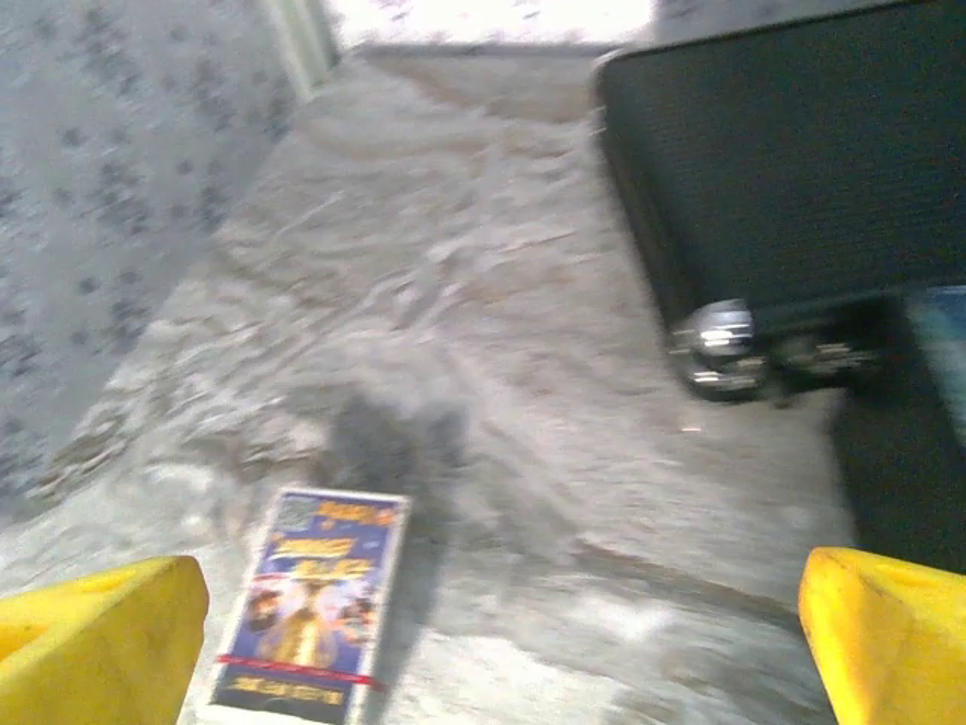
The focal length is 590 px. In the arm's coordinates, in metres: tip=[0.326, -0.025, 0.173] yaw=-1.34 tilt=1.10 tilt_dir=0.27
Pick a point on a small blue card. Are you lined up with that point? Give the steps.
Small blue card: at (310, 606)
Where the gripper would land if it went straight down: (538, 713)
Gap right in the picture ≈ -0.085 m
Gap up in the picture ≈ 0.035 m
Picture right, in the arm's axes = (cos(yaw), sin(yaw)) = (cos(-1.34), sin(-1.34)) = (0.229, -0.973)
Picture up, in the arm's axes = (-sin(yaw), cos(yaw)) = (0.973, 0.229)
Move = gap right × picture right + gap up × picture up = -0.085 × (0.229, -0.973) + 0.035 × (0.973, 0.229) = (0.015, 0.091) m
Target = tip + move = (0.326, -0.025) + (0.015, 0.091) = (0.341, 0.066) m
Distance to move = √(0.015² + 0.091²) = 0.092 m
Lined up (within 0.02 m)? 0.092 ≥ 0.02, so no
